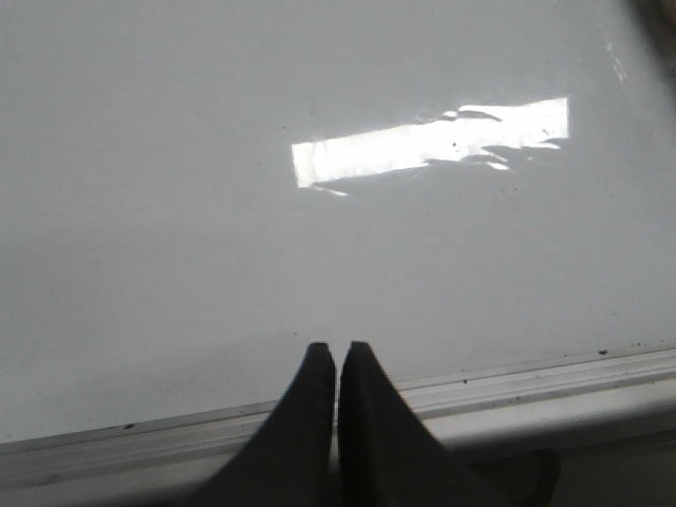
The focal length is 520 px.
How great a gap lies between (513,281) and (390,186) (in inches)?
1.84

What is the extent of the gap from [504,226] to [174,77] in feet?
0.368

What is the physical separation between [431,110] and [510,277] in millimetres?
59

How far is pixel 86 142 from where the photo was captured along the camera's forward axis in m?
0.154

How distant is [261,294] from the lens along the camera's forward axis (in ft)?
0.485

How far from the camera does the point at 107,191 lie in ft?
0.496

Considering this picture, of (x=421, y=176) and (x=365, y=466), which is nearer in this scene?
(x=365, y=466)

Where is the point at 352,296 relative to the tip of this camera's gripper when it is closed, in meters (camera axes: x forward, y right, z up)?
(0.034, 0.004, 0.015)

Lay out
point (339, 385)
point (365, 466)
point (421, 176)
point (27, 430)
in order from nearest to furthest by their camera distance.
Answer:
point (365, 466)
point (339, 385)
point (27, 430)
point (421, 176)

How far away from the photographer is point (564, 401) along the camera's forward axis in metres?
0.146

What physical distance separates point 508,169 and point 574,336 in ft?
0.179

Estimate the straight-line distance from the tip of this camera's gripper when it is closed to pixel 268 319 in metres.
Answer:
0.037

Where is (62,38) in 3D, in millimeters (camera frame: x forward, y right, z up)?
(162, -85, 60)

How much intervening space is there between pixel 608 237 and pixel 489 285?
0.043 metres

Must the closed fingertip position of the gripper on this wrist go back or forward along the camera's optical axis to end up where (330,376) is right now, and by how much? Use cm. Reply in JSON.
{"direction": "back", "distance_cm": 2.1}

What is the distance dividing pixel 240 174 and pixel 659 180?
136 mm

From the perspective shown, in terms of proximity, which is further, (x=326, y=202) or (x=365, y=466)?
(x=326, y=202)

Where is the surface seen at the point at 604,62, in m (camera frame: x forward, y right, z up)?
(0.184, 0.093, 0.059)

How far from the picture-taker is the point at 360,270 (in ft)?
0.500

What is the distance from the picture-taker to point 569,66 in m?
0.182

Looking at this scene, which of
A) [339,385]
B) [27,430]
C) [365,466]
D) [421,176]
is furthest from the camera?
[421,176]

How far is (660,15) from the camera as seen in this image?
7.71 inches

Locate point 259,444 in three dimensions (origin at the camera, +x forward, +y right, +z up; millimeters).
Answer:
(74, -11, -30)

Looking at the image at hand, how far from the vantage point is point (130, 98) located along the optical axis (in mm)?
160

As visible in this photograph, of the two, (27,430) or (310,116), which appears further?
(310,116)

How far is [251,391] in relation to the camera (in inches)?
5.56

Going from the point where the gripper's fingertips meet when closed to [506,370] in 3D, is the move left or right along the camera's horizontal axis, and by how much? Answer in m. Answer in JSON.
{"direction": "right", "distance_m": 0.048}
